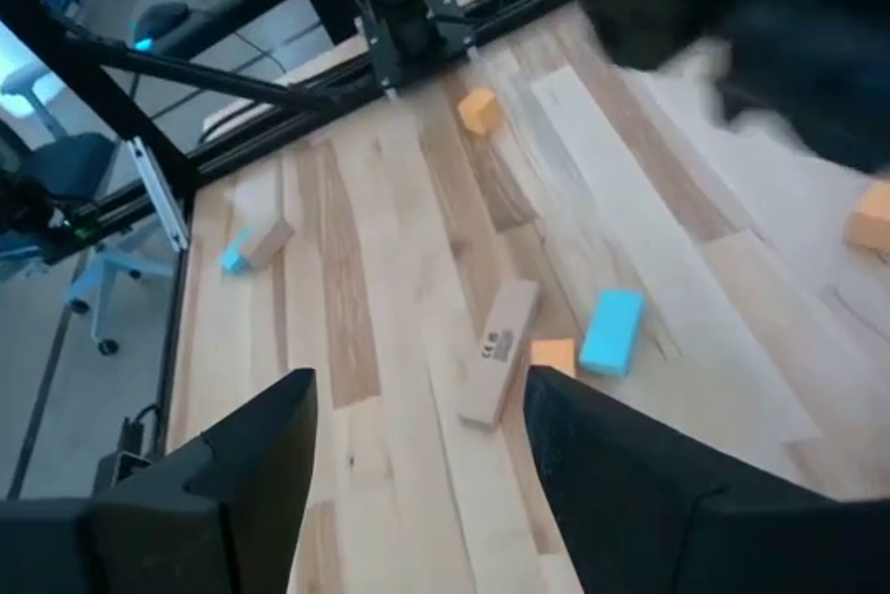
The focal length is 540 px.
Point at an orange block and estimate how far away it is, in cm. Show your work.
Position in the image: (870, 222)
Edges: (869, 189), (869, 247)
Size in the image = 247 - 189 = 58 px
Actual size: about 3.7 cm
Depth = focal length * actual size / size in the image = 540 * 3.7 / 58 = 34.4 cm
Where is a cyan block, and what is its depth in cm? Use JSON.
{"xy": [606, 353], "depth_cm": 36.9}
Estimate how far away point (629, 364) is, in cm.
37.0
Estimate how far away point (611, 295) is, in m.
0.39
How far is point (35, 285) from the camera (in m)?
2.76
